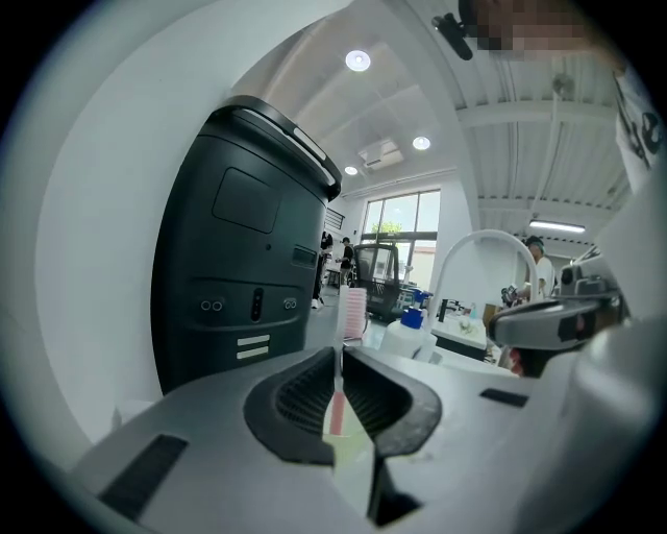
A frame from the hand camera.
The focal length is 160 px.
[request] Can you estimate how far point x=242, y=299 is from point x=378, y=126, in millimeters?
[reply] 5667 mm
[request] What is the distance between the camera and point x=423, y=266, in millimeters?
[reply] 4591 mm
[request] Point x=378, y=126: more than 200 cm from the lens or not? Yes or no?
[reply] yes
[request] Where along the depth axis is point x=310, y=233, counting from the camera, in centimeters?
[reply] 52.2 cm
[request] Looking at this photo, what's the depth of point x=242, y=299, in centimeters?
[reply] 35.4 cm
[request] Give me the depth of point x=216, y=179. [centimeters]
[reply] 26.8 cm
